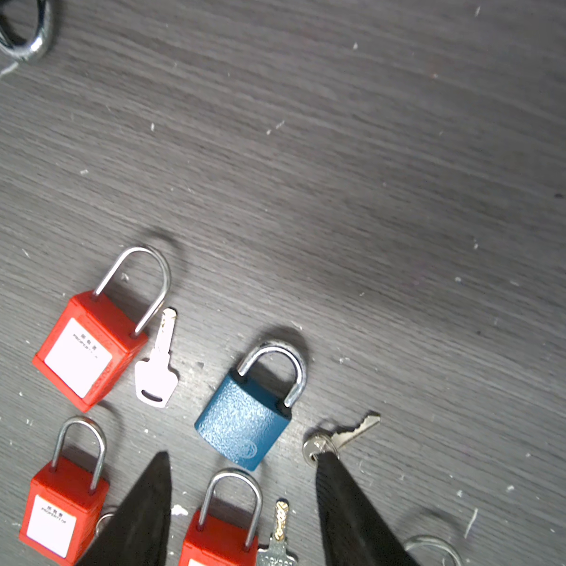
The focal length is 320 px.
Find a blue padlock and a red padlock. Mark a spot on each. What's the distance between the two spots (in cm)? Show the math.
Blue padlock: at (243, 419), depth ≈ 15.3 cm
Red padlock: at (92, 345), depth ≈ 15.5 cm
Offset across the image ≈ 8.1 cm
Depth offset = 15.5 - 15.3 = 0.2 cm
Total distance = √(offset across the image² + depth offset²) = √(8.1² + 0.2²) = 8.1 cm
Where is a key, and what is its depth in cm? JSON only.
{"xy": [155, 378], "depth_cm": 17.3}
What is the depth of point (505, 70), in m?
0.121
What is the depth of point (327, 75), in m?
0.133
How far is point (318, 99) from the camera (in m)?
0.136
